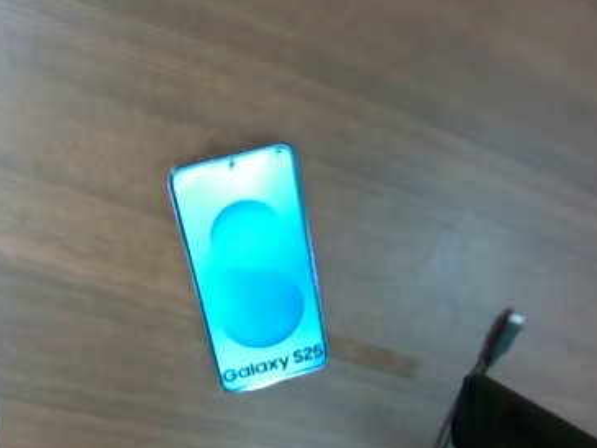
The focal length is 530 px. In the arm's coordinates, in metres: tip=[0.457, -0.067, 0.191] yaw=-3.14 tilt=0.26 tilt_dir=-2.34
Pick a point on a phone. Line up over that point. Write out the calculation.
Phone: pixel (256, 271)
Spot straight below the gripper: (158, 177)
Error right in the picture ≈ 0.054 m
Error up in the picture ≈ -0.055 m
Picture right, in the arm's axes = (cos(yaw), sin(yaw)) = (cos(-3.14), sin(-3.14)) = (-1.000, -0.002)
Picture up, in the arm's axes = (-sin(yaw), cos(yaw)) = (0.002, -1.000)
Move = error right × picture right + error up × picture up = 0.054 × (-1.000, -0.002) + (-0.055) × (0.002, -1.000) = (-0.054, 0.055) m
New position = tip + move = (0.457, -0.067) + (-0.054, 0.055) = (0.403, -0.012) m
Length of the move = √((-0.054)² + 0.055²) = 0.077 m
Lined up already (within 0.02 m)? 0.077 ≥ 0.02, so no
